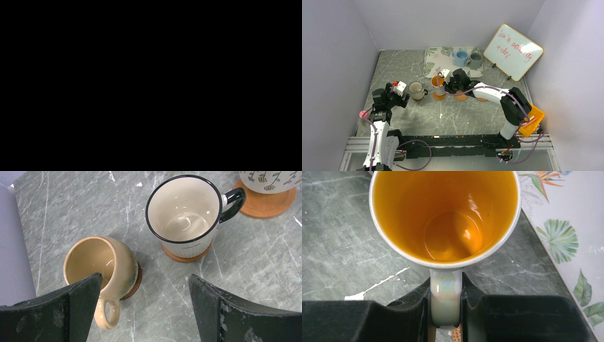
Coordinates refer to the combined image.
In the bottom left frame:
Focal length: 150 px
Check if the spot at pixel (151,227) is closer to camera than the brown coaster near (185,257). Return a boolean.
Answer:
true
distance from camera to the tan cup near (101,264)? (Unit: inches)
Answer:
11.0 inches
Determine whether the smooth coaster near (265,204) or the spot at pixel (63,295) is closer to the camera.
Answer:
the spot at pixel (63,295)
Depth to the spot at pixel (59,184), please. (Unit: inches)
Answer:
15.8 inches
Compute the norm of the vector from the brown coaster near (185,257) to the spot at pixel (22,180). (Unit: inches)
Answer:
20.8 inches
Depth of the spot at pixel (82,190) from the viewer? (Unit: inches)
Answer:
14.7 inches
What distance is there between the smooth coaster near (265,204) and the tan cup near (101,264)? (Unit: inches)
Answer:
11.7 inches
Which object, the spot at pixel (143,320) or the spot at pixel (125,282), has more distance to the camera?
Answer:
the spot at pixel (143,320)
